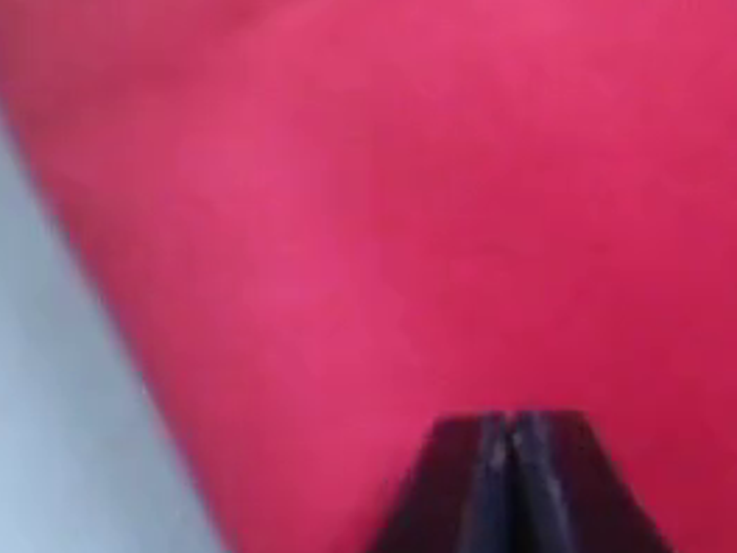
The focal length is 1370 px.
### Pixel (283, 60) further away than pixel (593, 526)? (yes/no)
yes

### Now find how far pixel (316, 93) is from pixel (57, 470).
5.4cm

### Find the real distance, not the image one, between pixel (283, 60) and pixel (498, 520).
7.1cm

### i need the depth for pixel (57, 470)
16.8cm

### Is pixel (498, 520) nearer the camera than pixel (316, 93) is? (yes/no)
yes

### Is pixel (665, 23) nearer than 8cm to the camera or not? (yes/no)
no

